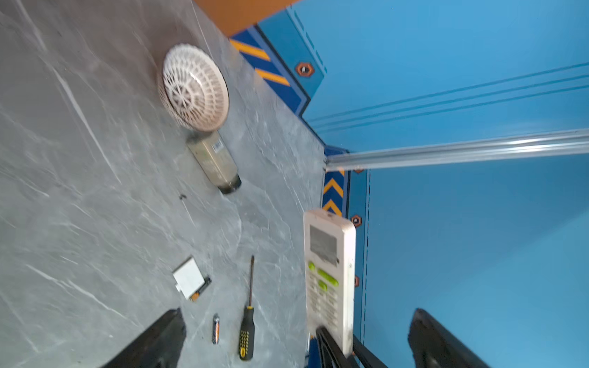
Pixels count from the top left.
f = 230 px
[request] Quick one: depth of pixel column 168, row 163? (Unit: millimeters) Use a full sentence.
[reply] From the lens, pixel column 168, row 163 is about 369mm away.
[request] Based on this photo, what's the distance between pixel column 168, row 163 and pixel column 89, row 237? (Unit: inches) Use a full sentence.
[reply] The Euclidean distance from pixel column 168, row 163 to pixel column 89, row 237 measures 5.3in.
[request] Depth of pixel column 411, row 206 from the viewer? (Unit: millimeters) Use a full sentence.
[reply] The distance between the lens and pixel column 411, row 206 is 781mm.
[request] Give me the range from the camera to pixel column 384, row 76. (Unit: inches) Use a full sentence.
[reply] The camera is separated from pixel column 384, row 76 by 20.8in.
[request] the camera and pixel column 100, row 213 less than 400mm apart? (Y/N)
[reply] Y.
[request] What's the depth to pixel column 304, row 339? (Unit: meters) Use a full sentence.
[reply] The camera sees pixel column 304, row 339 at a depth of 0.714m.
